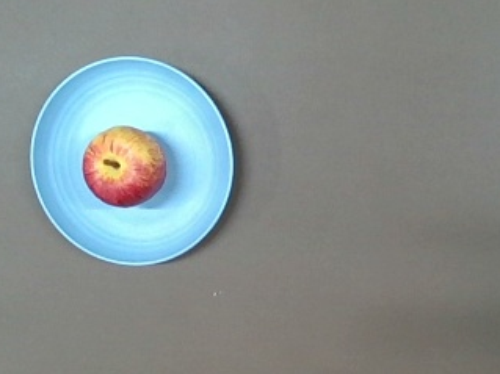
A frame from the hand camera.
Would the apple slide through a gap that the blue plate near column 144, row 93 only barely fits through? Yes.
Would turning the camera right reduce the error in centring the apple? No.
Compared with the apple, is the blue plate near column 144, row 93 the object that calls for a wider grip from the robot hand? Yes.
The apple sits toward which compass direction, east or west, if this photo was taken with the camera level and looking south? East.
